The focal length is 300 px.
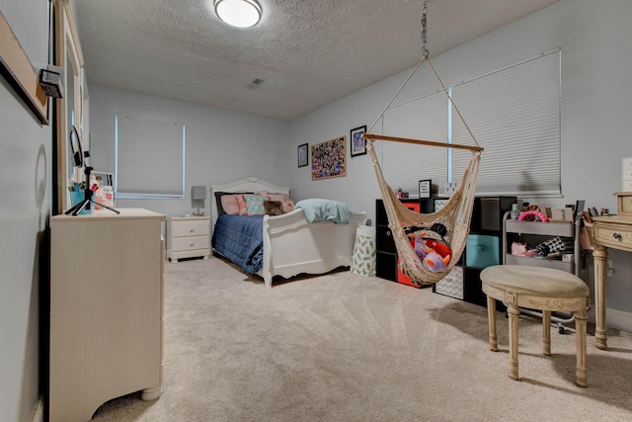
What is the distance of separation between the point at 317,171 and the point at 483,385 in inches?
158

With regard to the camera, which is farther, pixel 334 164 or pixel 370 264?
pixel 334 164

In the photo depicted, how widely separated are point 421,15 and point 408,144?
1364 millimetres

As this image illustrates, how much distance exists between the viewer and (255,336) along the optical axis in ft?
6.47

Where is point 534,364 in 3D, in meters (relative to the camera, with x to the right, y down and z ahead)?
(1.20, 0.84, 1.63)

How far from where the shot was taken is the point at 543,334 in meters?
1.73

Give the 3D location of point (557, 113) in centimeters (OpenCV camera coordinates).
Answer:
(196, -79, 242)

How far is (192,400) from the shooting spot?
4.43ft

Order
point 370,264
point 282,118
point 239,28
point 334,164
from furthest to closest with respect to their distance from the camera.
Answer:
point 282,118
point 334,164
point 370,264
point 239,28

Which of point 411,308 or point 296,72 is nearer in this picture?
point 411,308

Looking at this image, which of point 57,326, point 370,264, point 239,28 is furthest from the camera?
point 370,264

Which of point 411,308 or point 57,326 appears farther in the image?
point 411,308

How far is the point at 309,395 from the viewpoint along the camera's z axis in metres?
1.38

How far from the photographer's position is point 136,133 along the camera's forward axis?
443cm

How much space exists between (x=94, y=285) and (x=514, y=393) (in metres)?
1.92

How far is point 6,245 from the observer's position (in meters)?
0.79

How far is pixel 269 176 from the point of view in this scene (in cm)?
571

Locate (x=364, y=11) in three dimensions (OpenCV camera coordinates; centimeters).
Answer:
(41, -167, 250)

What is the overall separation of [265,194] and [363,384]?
13.6 ft

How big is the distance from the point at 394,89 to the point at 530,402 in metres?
3.37

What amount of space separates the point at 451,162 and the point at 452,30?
4.10ft

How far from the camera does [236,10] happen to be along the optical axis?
238 centimetres

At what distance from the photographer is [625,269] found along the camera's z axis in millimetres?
2119
